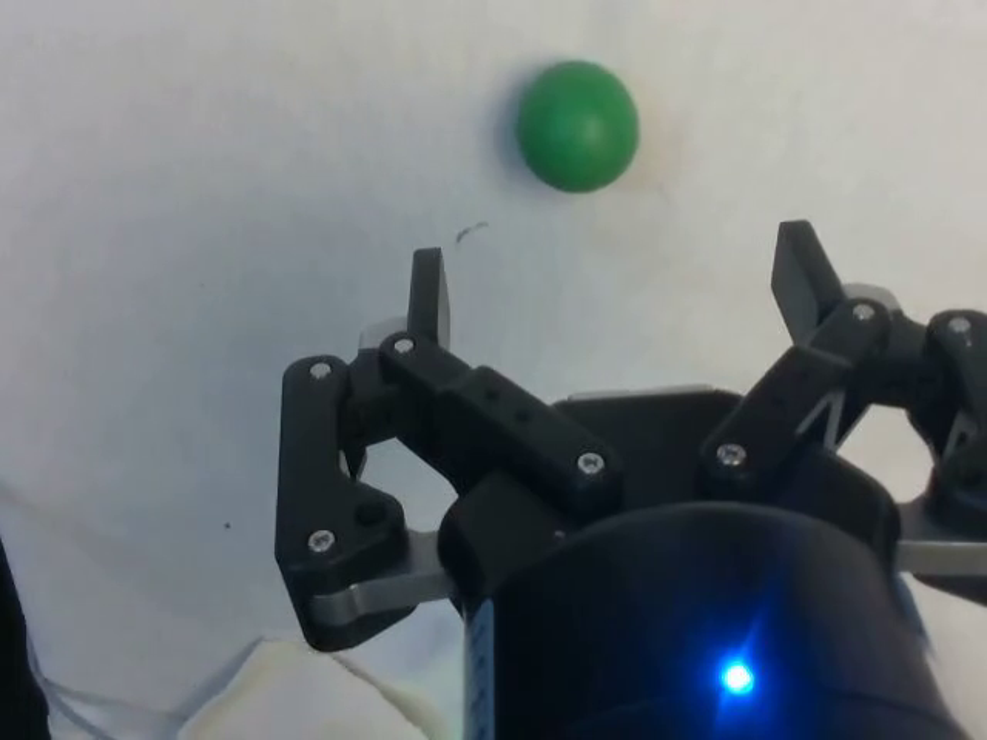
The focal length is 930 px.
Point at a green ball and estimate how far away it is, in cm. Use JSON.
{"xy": [579, 125], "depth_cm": 31.6}
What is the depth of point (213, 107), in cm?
35.9
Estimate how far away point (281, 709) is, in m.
0.570
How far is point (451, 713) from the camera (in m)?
0.572
